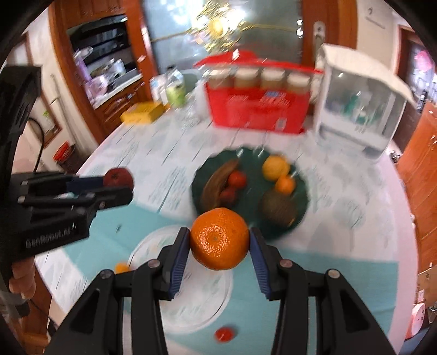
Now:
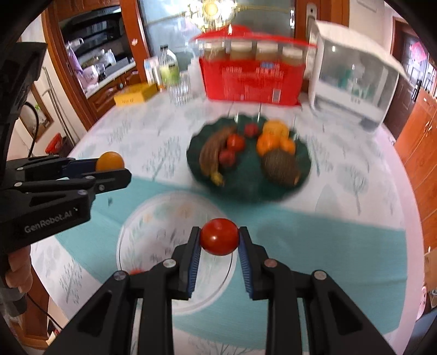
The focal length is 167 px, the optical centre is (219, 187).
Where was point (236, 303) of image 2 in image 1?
[228, 326]
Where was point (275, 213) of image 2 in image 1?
hidden
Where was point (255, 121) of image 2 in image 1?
[257, 155]
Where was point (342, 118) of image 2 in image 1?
[345, 145]
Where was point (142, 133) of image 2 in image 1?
[149, 159]
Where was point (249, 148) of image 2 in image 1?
[250, 184]
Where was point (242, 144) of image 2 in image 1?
[244, 181]
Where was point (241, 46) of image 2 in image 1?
[246, 74]
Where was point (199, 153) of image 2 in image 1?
[203, 189]
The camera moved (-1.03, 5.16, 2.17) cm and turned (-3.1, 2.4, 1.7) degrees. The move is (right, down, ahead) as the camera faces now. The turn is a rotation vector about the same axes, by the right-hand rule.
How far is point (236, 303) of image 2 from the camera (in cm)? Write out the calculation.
In image 1: (228, 326)
Lens distortion: too large to triangulate
Estimated depth ≈ 18.6 cm
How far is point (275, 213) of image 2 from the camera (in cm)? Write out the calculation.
In image 1: hidden, so can't triangulate
Estimated depth ≈ 25.5 cm
